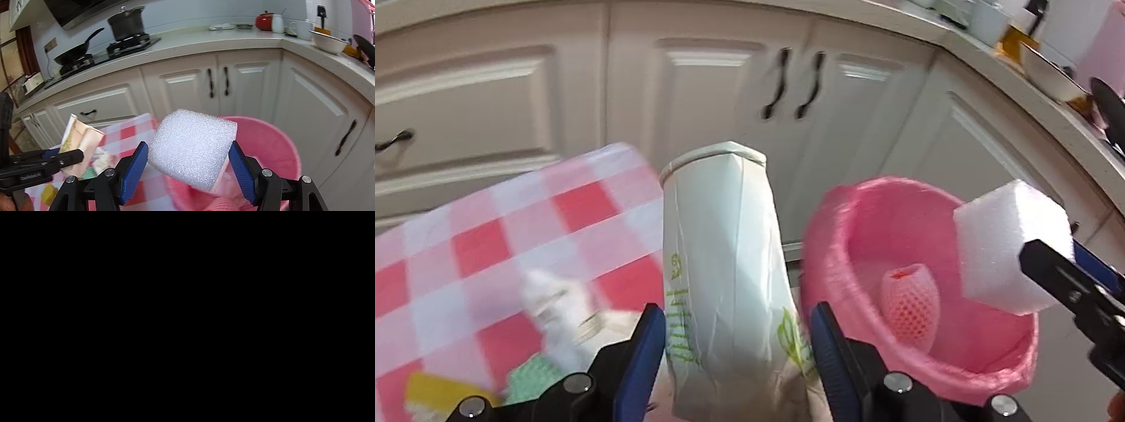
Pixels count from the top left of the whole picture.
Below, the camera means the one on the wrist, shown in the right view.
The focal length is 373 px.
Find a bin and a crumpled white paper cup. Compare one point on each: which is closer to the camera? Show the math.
Bin: at (861, 246), depth ≈ 41.2 cm
Crumpled white paper cup: at (728, 282), depth ≈ 10.1 cm
Depths: 10.1 < 41.2
Closer: crumpled white paper cup
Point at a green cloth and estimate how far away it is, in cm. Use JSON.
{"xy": [528, 378], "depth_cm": 18.5}
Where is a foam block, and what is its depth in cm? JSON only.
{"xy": [1011, 240], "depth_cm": 15.6}
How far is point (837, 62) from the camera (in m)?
0.571
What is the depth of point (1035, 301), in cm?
16.2
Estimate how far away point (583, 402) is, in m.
0.068
